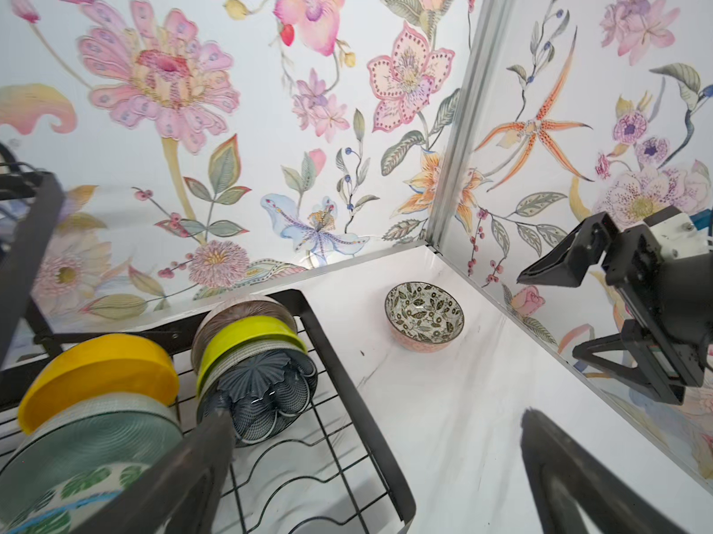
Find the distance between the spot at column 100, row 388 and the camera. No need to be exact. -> 28 cm
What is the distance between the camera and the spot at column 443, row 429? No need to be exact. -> 36 cm
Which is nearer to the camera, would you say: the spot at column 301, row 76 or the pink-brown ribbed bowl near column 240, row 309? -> the pink-brown ribbed bowl near column 240, row 309
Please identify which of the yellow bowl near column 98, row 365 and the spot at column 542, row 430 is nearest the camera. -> the spot at column 542, row 430
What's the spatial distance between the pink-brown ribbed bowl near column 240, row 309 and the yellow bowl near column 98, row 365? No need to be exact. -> 12 cm
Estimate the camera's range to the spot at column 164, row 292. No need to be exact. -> 50 cm
